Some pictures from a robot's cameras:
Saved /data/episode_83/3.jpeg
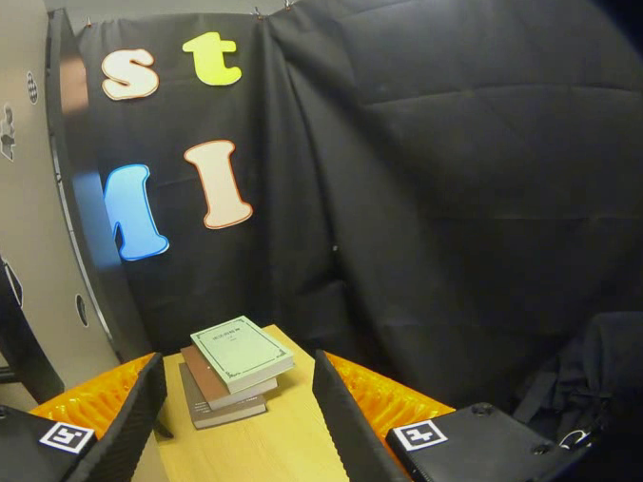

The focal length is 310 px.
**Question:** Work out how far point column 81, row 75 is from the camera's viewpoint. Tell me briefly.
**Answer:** Roughly 40.3 centimetres.

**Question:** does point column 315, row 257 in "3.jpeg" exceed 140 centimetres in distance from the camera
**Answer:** No.

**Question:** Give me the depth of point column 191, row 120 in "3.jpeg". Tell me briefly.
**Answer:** Around 80.7 centimetres.

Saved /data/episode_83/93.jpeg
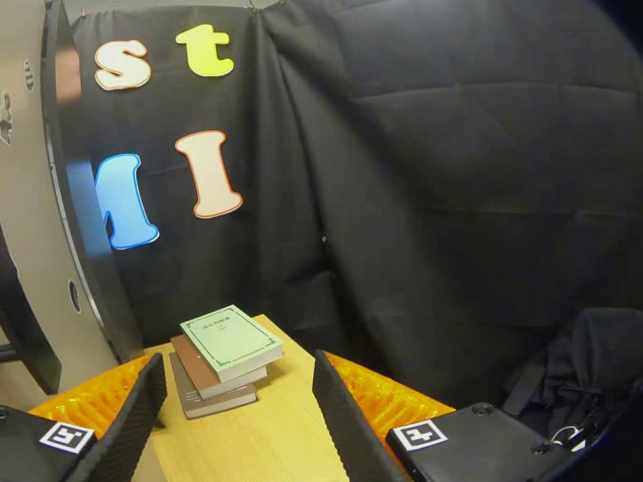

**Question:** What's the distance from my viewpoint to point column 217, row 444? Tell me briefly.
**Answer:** Depth: 48.8 centimetres.

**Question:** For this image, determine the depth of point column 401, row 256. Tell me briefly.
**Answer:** Looks like 90.2 centimetres.

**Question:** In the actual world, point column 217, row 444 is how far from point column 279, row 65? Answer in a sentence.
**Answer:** My estimate is 128.9 centimetres.

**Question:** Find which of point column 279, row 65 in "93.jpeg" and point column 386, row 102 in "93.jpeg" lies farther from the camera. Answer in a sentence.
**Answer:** The farther one is point column 279, row 65 in "93.jpeg".

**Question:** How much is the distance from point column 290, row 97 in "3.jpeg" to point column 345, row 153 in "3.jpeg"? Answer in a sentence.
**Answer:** The distance is about 30.8 centimetres.

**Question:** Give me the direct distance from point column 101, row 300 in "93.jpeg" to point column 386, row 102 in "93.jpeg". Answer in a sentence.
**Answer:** The distance is about 85.6 centimetres.

